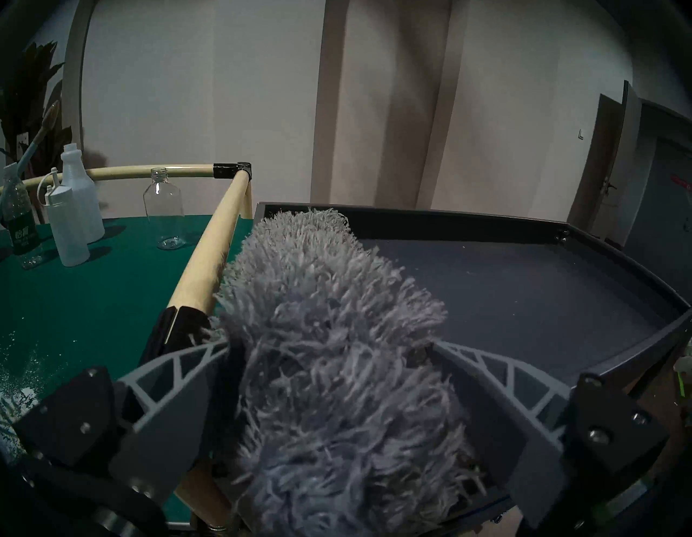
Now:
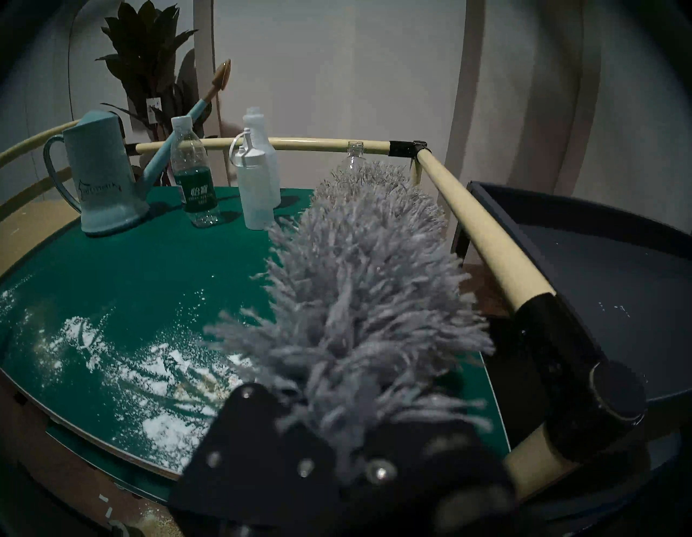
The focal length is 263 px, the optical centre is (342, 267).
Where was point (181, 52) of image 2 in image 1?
[51, 85]
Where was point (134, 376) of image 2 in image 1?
out of view
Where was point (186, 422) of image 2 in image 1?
[3, 436]
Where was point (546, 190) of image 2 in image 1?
[411, 198]
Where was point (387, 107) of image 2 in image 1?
[249, 128]
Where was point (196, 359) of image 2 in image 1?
[5, 392]
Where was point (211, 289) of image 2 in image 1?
[20, 330]
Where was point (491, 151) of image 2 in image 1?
[357, 167]
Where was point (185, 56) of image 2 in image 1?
[53, 89]
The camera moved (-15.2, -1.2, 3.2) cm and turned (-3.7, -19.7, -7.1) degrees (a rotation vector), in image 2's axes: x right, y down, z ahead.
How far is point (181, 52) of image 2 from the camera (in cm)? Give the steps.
Match in image 1: (51, 85)
Lens distortion: too large to triangulate
Depth by eye ~ 110.3 cm
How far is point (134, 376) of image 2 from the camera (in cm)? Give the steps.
Match in image 1: out of view, so can't triangulate
Depth by eye ~ 20.9 cm
